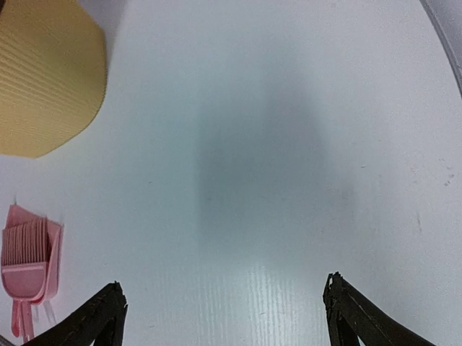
Prompt: tcp to the spot at (42,73) along the approach axis, how far
Use centimetres.
Response: 14.8

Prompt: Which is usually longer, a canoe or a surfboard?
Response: A canoe

Prompt: How far above or below the gripper's pointing line does the spot at (42,73) sit in the in-hand camera? Use centimetres. Count up as positive.
Response: 9.5

Prompt: Does the dustpan at (54,249) lie on the left-hand or right-hand side of the gripper?
Response: left

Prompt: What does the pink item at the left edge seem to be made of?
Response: Plastic

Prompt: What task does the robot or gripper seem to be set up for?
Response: It seems to be set up for cleaning or sweeping a tabletop.

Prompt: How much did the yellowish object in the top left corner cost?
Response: Can't tell from the photo

